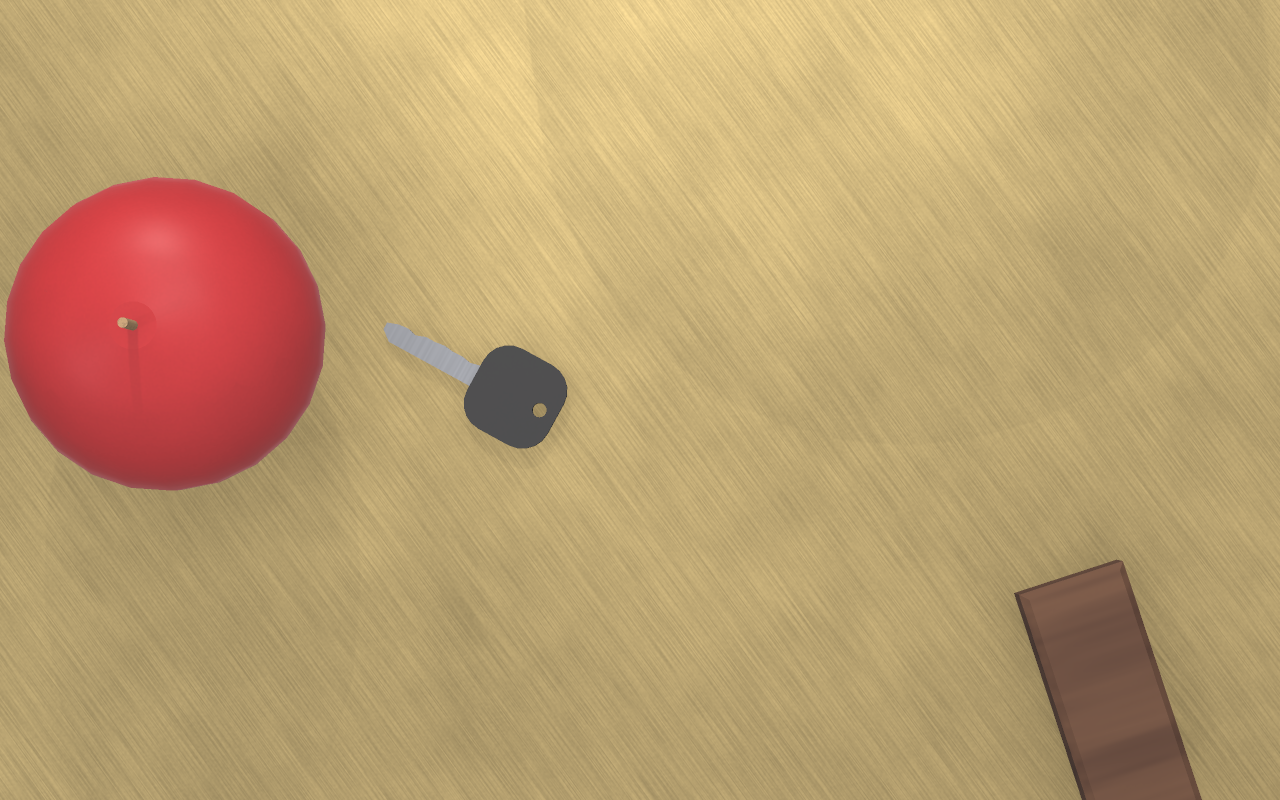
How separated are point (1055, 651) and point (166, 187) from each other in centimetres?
26.7

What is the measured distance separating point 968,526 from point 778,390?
65mm

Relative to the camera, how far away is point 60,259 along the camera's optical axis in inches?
20.79

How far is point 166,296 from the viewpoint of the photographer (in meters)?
0.522

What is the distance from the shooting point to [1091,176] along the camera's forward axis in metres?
0.597

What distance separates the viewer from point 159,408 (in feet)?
1.720

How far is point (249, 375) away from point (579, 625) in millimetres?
123

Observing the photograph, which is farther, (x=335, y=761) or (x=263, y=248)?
(x=335, y=761)

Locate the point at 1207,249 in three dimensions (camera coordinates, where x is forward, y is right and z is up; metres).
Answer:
(0.596, 0.159, 0.042)

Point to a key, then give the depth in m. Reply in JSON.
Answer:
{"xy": [496, 387], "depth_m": 0.592}

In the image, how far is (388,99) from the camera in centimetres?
59.8

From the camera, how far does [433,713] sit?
1.944 ft

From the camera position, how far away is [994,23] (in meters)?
0.598

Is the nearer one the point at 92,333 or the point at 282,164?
the point at 92,333

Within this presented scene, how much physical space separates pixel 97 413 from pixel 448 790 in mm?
148

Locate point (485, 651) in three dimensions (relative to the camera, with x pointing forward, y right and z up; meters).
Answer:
(0.593, -0.043, -0.070)

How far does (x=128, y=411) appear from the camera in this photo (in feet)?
1.720

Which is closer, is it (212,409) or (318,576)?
(212,409)
